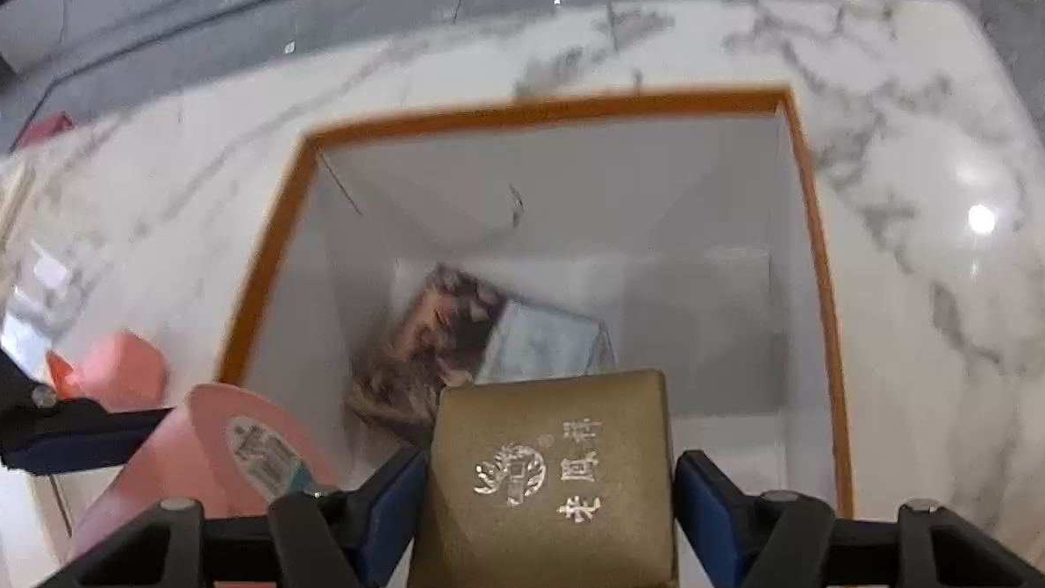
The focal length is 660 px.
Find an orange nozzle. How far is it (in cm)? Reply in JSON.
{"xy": [62, 375], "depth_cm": 37.2}
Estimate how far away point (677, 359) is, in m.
0.313
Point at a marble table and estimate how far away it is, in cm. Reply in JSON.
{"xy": [915, 137], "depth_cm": 35.3}
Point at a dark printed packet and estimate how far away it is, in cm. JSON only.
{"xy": [441, 331], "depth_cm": 31.8}
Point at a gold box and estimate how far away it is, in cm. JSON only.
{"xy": [551, 488], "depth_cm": 12.3}
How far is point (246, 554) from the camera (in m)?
0.080
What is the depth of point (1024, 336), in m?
0.278
